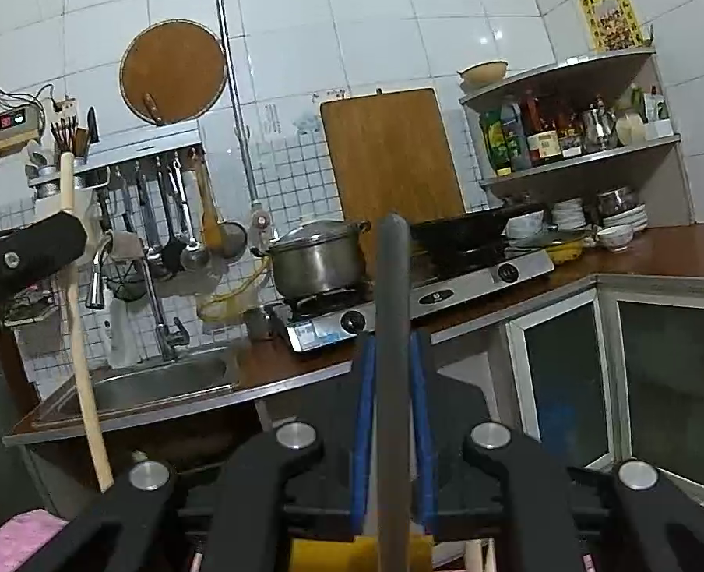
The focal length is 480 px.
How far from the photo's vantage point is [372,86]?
1576mm

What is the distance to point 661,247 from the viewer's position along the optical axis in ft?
3.931

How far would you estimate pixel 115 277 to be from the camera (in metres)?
1.372

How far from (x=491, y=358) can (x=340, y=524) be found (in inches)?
45.75

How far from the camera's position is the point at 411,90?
1596 millimetres

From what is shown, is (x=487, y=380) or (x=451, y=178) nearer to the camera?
(x=487, y=380)

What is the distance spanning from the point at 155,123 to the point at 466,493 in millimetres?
1572

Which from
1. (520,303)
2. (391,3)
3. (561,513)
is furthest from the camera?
(391,3)

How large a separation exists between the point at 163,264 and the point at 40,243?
1.286 m

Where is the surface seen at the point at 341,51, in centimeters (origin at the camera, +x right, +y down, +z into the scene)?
(-4.7, -81.3, 153.9)

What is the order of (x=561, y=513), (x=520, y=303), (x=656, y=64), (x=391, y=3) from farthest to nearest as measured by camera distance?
(x=391, y=3)
(x=656, y=64)
(x=520, y=303)
(x=561, y=513)

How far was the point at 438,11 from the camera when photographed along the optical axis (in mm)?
1619

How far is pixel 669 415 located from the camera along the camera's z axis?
1.042m

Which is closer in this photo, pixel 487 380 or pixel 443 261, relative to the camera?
pixel 487 380

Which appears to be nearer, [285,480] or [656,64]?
[285,480]

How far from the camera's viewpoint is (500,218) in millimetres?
1268

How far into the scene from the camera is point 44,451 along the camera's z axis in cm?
90.8

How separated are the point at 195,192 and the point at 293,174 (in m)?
0.326

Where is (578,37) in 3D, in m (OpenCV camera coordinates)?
(0.905, -0.976, 1.580)

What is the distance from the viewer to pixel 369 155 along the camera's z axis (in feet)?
5.142

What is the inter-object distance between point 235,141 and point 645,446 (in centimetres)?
156.8

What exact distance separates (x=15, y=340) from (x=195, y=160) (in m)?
0.885

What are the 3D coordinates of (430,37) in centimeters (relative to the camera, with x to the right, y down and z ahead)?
(28.8, -93.3, 161.9)
